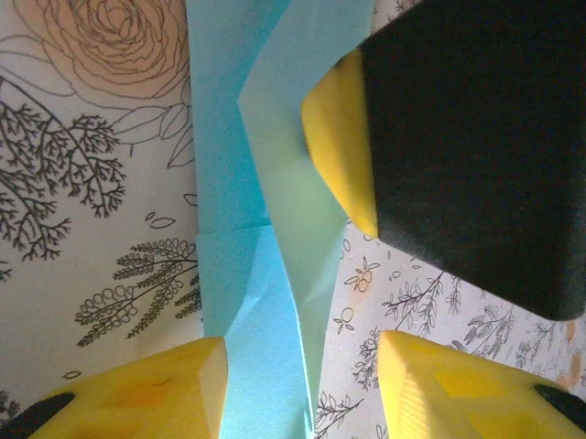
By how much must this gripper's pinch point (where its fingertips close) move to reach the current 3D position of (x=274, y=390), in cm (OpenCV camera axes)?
(-0.9, 2.0, 1.9)

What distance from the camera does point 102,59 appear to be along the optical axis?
8.2 cm

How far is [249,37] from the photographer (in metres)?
0.104

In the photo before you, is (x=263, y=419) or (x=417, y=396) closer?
(x=417, y=396)

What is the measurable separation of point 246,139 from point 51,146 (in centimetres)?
4.8

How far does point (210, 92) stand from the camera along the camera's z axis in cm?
9.8

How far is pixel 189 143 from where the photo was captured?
0.095m

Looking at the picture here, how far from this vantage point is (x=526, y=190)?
0.052 metres

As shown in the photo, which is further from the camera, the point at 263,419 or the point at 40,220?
the point at 263,419

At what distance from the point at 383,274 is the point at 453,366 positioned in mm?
73

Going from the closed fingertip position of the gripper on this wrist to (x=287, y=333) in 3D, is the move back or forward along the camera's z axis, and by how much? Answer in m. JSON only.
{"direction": "forward", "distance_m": 0.021}

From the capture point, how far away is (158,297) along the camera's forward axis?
91 mm

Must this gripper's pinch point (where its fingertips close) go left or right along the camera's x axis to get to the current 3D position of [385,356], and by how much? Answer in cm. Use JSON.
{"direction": "right", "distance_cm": 2.0}

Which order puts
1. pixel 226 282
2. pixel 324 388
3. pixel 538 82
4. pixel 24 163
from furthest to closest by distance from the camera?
pixel 324 388 → pixel 226 282 → pixel 24 163 → pixel 538 82

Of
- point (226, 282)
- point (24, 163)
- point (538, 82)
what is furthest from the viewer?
point (226, 282)

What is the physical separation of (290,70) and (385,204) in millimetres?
56

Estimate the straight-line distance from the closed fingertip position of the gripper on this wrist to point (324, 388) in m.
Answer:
0.042

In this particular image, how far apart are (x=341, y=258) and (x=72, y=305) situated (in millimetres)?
82

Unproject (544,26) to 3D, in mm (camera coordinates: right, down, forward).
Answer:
(30, -24, 43)

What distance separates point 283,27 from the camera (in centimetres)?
10.5

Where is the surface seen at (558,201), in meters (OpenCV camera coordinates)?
(0.037, -0.003, 0.050)

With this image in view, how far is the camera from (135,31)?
0.086m

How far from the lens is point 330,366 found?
0.419 ft

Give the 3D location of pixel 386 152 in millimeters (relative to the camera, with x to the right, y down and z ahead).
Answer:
(16, -12, 62)

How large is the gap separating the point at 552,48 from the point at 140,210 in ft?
0.278

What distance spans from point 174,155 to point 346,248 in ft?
0.225

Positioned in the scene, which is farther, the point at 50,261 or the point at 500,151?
the point at 50,261
